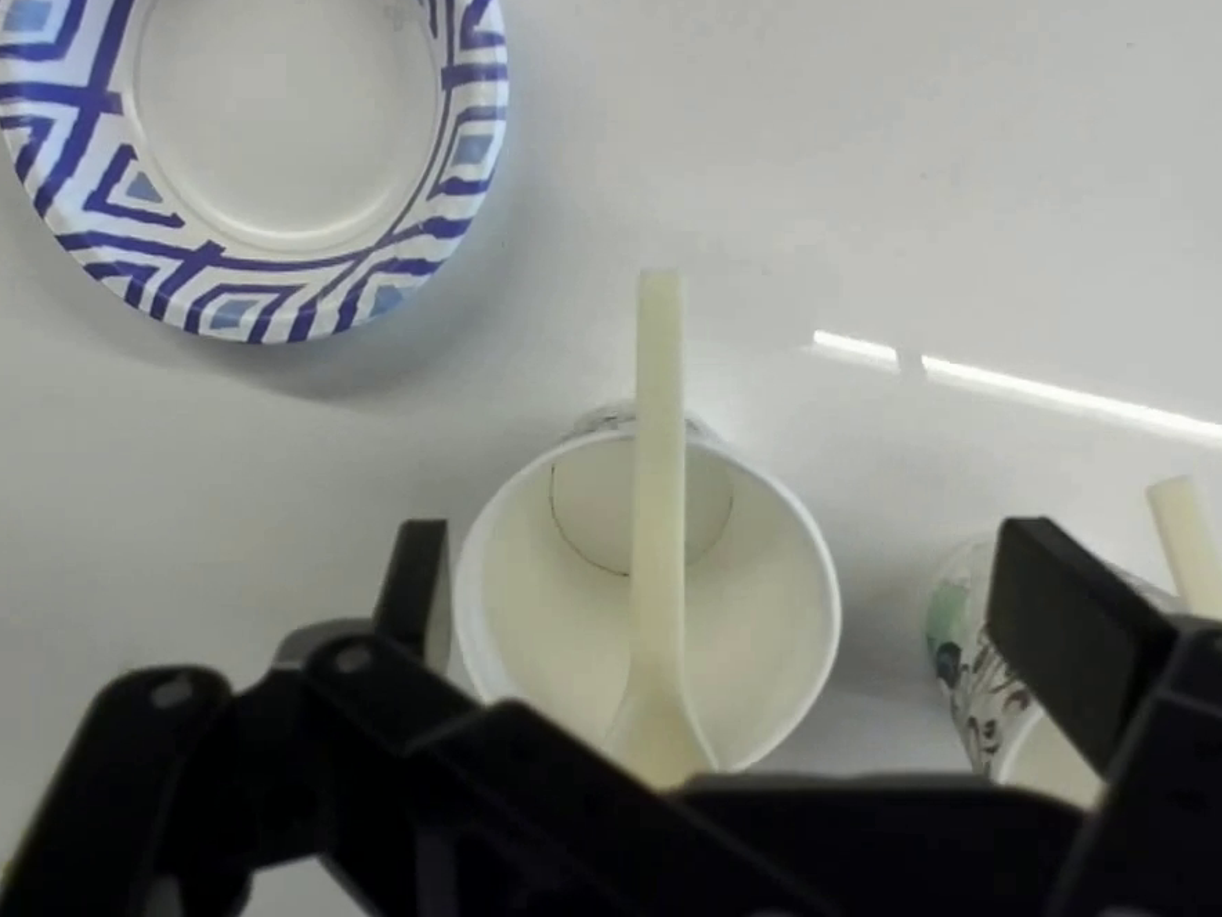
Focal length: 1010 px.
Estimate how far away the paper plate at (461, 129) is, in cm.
29.4
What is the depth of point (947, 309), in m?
0.320
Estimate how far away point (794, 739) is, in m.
0.355
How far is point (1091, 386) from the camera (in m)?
0.321
